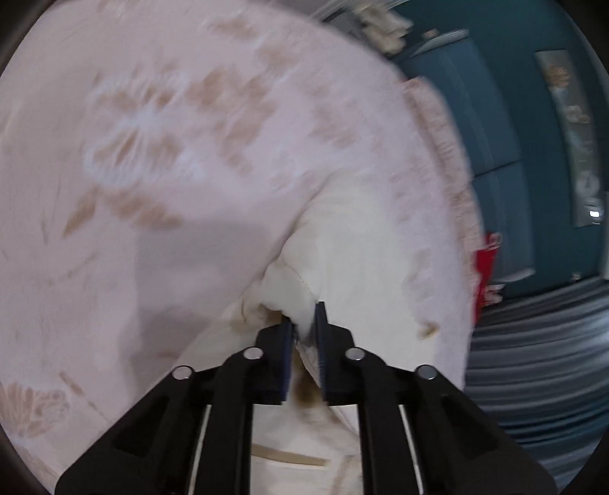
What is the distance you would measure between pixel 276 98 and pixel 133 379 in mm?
296

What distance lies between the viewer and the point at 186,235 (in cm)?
14.5

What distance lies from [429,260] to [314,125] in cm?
46.3

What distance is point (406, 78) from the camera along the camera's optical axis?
3.523ft

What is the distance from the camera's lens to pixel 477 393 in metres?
1.14

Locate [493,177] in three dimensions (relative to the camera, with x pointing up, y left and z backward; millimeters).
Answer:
(480, -1297, -1172)

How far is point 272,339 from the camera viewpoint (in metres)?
0.09

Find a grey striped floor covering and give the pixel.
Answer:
(533, 361)

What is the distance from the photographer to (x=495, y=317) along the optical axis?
1639mm

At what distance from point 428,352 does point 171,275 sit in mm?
496

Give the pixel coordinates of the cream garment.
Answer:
(365,243)

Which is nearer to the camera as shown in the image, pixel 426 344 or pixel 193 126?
pixel 193 126

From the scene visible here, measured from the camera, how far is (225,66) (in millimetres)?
180

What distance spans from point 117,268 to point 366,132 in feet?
1.45

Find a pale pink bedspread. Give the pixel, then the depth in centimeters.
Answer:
(152, 152), 12.9 centimeters

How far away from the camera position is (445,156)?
39.30 inches

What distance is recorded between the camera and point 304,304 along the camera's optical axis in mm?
125

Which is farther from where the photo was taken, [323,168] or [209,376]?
[323,168]

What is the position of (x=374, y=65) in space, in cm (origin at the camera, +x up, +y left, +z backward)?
(67.0, -25.9, -64.3)

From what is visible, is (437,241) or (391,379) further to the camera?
(437,241)
